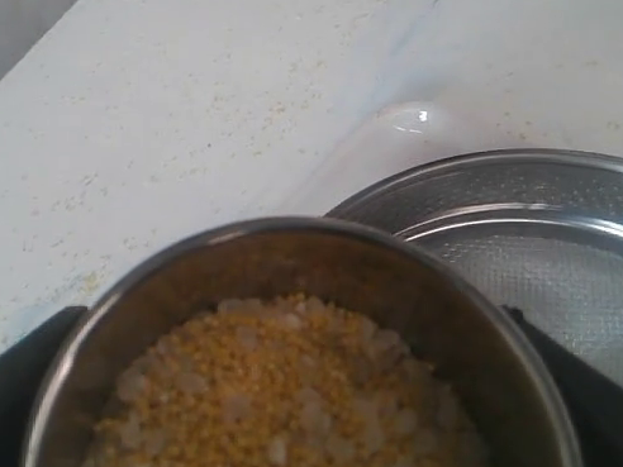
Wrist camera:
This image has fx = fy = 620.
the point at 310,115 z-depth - 0.349 meters
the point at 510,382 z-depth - 0.092 meters
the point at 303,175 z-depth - 0.327 meters
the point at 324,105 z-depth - 0.351 meters
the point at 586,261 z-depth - 0.263 meters
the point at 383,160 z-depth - 0.311 meters
